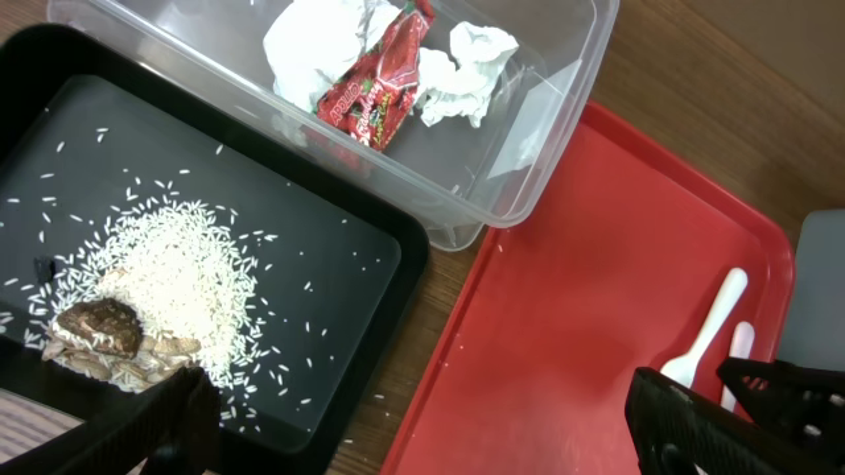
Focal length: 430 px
Need the left-right offset of the red candy wrapper seen at (365, 106) wrt the fingertips. Left: 4.1 centimeters
How far forward must the end effector still travel before its fingertips come level with the white spoon seen at (679, 368)? 20.5 centimeters
Please report the up or down distance, in the wrist camera image, between the gripper's pointing line and the red candy wrapper seen at (365, 106). Up: 2.4 centimeters
Give the horizontal offset in the image from the fingertips to the black tray seen at (350, 246). Left: 5.2 centimeters
The red candy wrapper seen at (365, 106) — how far ahead of the fingertips along the approach axis? 23.7 centimeters
What's the approach distance from the fingertips to the black tray seen at (350, 246)? 20.4 centimeters
